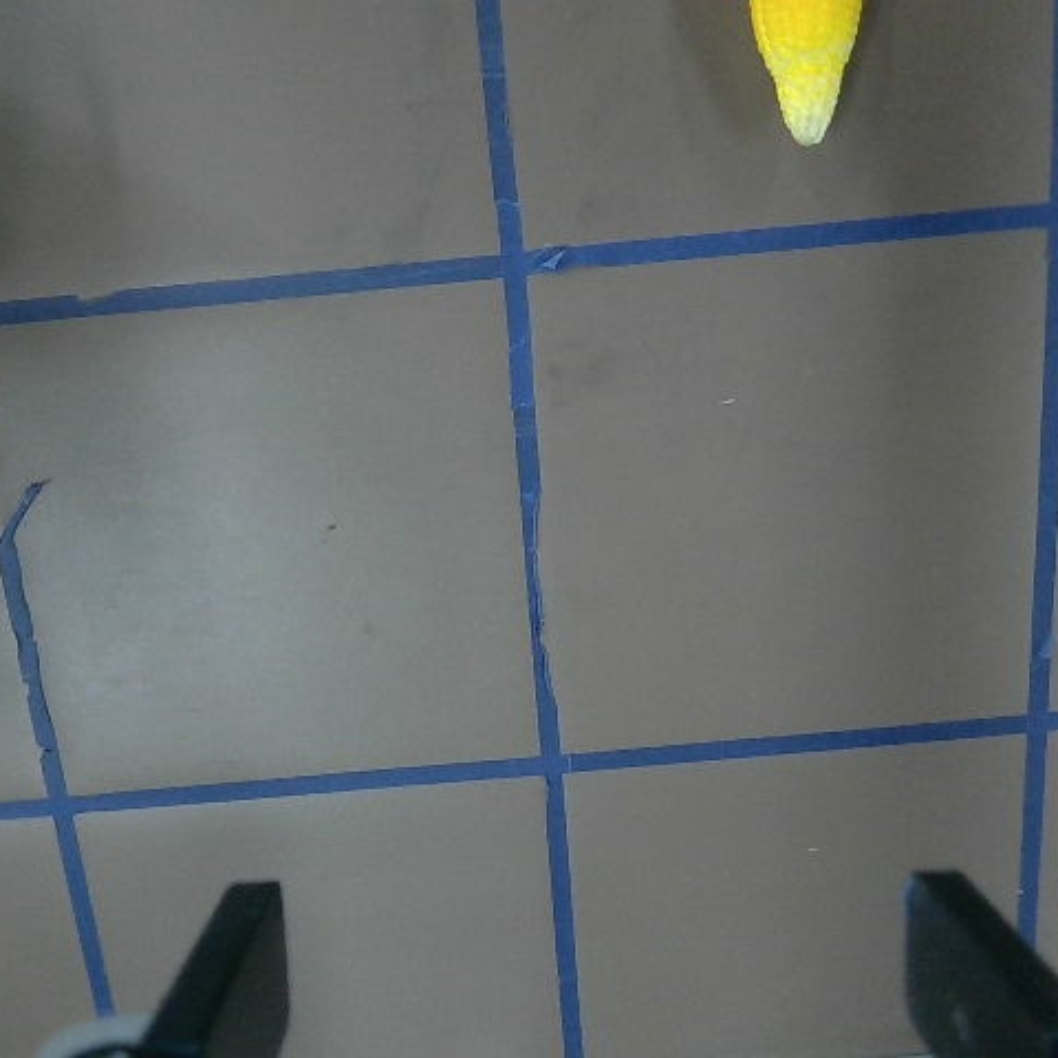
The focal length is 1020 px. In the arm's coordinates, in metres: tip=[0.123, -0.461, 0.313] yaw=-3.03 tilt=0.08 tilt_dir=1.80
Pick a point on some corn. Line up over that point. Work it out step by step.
Corn: pixel (805, 38)
Spot straight below the gripper: (538, 532)
Gap right in the picture ≈ 0.103 m
Gap up in the picture ≈ 0.196 m
Picture right, in the arm's axes = (cos(yaw), sin(yaw)) = (cos(-3.03), sin(-3.03)) = (-0.994, -0.111)
Picture up, in the arm's axes = (-sin(yaw), cos(yaw)) = (0.111, -0.994)
Move = gap right · picture right + gap up · picture up = 0.103 · (-0.994, -0.111) + 0.196 · (0.111, -0.994) = (-0.081, -0.206) m
Goal = tip + move = (0.123, -0.461) + (-0.081, -0.206) = (0.042, -0.667) m
Distance to move = √((-0.081)² + (-0.206)²) = 0.221 m
Lined up before moving (within 0.02 m)? 0.221 ≥ 0.02, so no
